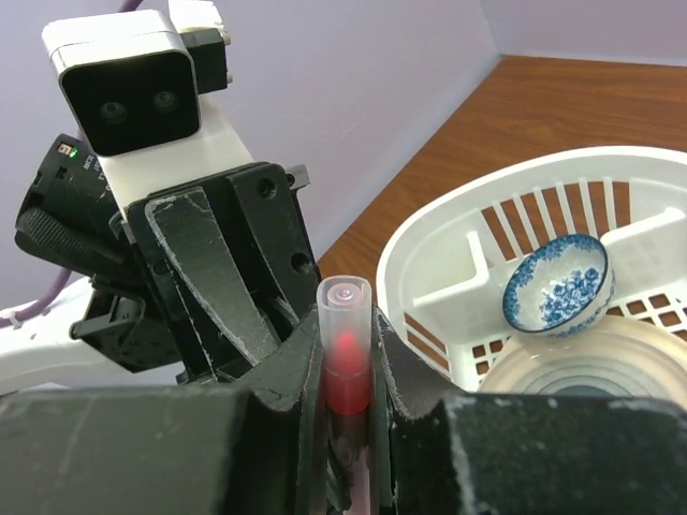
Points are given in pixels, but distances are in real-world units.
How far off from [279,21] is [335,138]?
20.0cm

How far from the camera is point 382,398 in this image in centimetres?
8.2

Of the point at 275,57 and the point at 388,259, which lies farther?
the point at 275,57

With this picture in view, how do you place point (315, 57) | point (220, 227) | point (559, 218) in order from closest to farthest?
point (220, 227), point (559, 218), point (315, 57)

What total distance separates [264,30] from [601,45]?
1.727 ft

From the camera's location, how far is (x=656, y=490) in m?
0.030

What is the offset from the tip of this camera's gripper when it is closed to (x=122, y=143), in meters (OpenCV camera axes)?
(-0.084, -0.063, 0.007)

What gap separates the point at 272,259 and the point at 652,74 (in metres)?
0.701

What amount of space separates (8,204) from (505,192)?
605 millimetres

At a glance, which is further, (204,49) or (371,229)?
(371,229)

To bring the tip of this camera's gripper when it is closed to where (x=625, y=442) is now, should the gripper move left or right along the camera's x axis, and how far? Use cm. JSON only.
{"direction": "right", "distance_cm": 2.2}

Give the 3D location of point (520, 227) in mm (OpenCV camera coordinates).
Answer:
(204, -44, 511)

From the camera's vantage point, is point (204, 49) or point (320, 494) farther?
point (204, 49)

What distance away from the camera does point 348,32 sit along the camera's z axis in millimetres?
668

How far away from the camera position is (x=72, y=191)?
0.206 m

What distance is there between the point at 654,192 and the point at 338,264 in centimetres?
47.9

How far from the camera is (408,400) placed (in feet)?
0.236

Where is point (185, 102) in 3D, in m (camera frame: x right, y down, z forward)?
(-0.062, -0.060, 0.156)

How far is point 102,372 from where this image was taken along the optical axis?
302 millimetres

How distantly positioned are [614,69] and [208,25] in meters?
0.706

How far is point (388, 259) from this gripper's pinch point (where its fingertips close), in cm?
31.8

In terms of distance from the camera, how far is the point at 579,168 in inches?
16.20

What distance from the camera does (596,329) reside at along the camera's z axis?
16.40 inches

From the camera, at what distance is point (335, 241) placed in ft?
2.590

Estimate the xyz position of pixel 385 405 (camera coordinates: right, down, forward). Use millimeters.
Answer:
(6, 26, 77)

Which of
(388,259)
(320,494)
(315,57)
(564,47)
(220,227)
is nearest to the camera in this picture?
(320,494)

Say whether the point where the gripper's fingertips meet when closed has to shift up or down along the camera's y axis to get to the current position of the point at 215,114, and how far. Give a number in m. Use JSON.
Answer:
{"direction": "up", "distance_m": 0.081}
